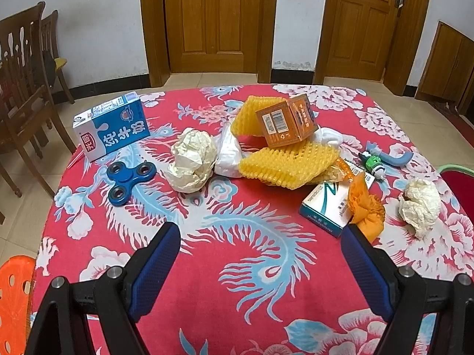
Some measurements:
the orange box broader than 10 cm
Return a boolean.
False
What's the distance between the red flowered cloth near (261, 307) and the blue milk carton near (115, 123) (centimetres)? Tell me briefly.
approx 28.8 cm
Calculate the distance from the orange box near (287, 121) to the blue fidget spinner near (126, 178). Use centimetres. Tell me briefly.
It's about 19.7 cm.
